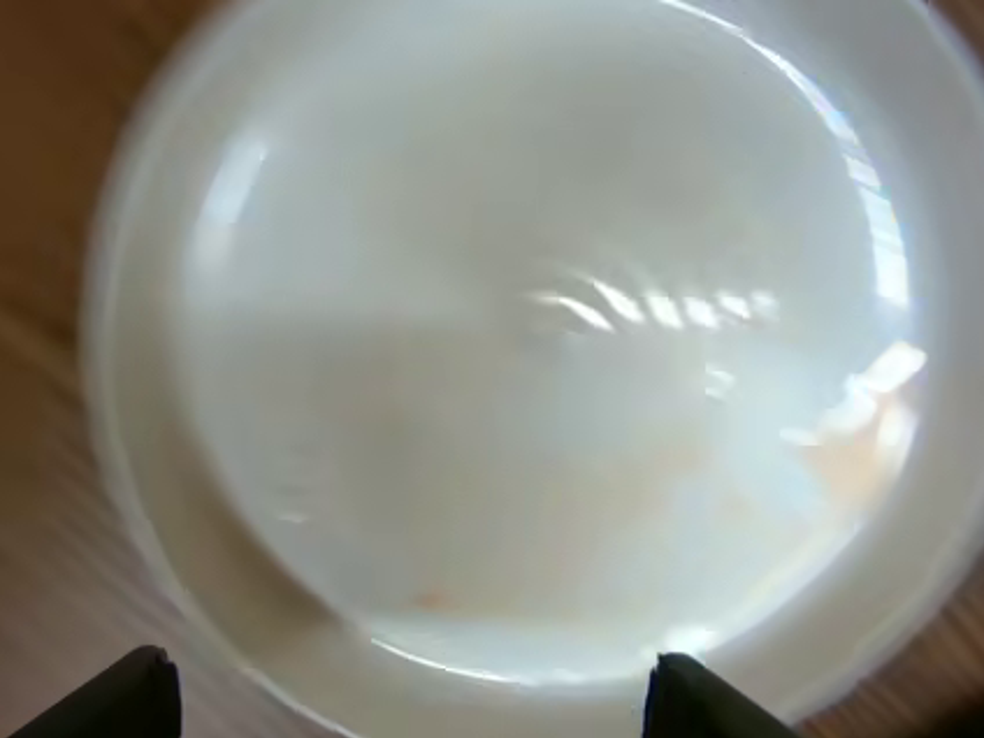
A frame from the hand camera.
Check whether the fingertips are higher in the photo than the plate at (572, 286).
no

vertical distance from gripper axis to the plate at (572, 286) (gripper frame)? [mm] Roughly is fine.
24 up

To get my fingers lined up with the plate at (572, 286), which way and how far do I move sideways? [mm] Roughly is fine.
37 right

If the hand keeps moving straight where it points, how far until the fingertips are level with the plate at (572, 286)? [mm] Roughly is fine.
98

